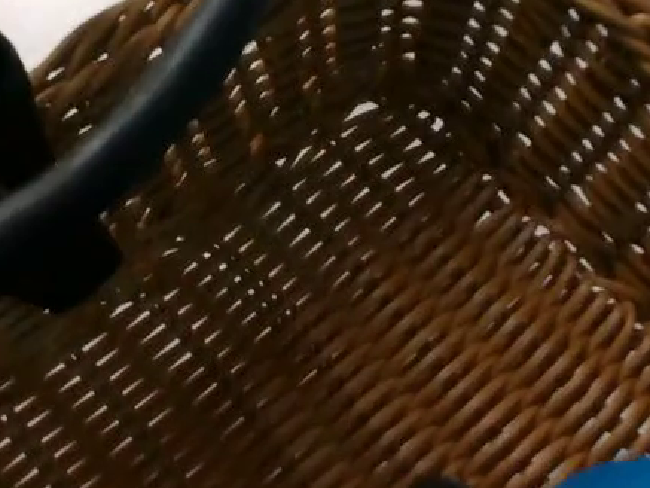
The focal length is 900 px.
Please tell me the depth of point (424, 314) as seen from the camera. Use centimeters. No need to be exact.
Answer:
It's roughly 28 cm from the lens.
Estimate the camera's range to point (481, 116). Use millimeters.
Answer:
The depth is 292 mm.
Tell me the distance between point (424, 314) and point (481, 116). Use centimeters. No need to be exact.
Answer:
Roughly 7 cm in a straight line.
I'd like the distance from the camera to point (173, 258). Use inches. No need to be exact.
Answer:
Around 11 in.
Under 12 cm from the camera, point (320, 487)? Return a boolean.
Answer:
false
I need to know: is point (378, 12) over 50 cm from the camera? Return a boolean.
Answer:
false
